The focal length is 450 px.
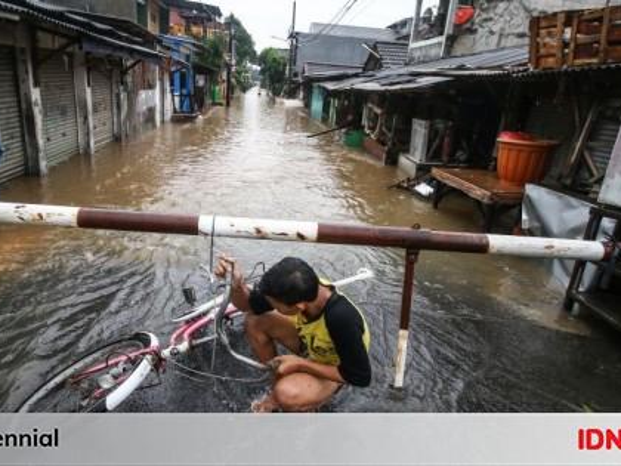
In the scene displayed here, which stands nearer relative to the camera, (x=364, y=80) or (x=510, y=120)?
(x=510, y=120)

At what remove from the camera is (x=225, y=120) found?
85.0 feet

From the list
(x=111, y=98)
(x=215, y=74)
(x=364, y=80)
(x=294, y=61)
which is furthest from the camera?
(x=294, y=61)

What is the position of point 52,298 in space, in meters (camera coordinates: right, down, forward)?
(-2.65, 0.67, 4.41)

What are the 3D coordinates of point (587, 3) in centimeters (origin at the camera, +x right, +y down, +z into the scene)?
(665, -553, 1133)

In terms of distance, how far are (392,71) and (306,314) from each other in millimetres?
17879

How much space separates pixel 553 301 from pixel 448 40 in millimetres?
13147

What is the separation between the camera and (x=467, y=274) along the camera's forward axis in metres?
6.10

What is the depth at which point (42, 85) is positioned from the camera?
9.97 metres

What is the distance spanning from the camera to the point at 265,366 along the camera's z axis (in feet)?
10.5

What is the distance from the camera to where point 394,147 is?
48.9 ft

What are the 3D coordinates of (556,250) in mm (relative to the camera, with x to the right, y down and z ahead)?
(1406, 102, 2684)

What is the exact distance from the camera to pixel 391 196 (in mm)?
10509

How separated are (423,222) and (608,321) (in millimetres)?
4397

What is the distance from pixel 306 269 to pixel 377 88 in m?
11.4

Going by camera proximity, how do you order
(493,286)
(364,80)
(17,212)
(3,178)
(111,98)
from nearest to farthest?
(17,212)
(493,286)
(3,178)
(111,98)
(364,80)

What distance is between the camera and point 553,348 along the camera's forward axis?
14.4ft

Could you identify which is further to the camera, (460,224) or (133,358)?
(460,224)

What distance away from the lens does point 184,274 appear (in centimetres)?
536

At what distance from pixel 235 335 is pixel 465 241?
2250 millimetres

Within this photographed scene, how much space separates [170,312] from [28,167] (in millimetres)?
7379

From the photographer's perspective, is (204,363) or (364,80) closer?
(204,363)

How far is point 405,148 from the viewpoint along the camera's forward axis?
1491cm
